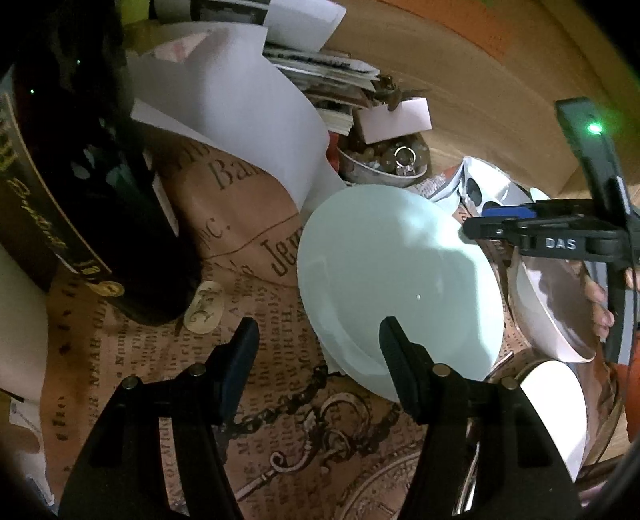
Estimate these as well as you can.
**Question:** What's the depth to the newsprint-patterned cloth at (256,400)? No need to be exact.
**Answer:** approximately 117 mm

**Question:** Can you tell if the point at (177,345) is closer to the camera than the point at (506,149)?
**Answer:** yes

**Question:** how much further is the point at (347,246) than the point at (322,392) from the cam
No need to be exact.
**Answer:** approximately 60 mm

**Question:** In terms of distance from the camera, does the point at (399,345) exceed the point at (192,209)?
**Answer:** no

